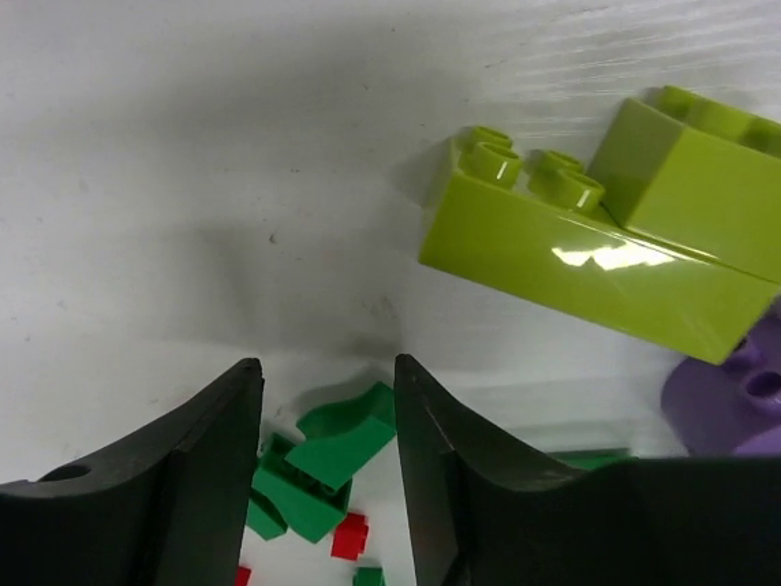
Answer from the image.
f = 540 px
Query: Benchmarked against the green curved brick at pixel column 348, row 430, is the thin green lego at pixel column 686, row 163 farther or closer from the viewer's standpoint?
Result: closer
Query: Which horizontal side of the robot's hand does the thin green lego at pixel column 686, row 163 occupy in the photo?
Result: right
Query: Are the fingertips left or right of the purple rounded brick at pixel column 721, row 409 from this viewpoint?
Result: left
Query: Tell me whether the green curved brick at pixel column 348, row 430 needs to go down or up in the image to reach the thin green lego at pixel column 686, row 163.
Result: up
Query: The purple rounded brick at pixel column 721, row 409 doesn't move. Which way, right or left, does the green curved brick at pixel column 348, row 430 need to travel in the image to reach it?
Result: right
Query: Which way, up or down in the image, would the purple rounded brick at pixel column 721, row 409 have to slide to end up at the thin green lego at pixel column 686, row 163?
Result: up
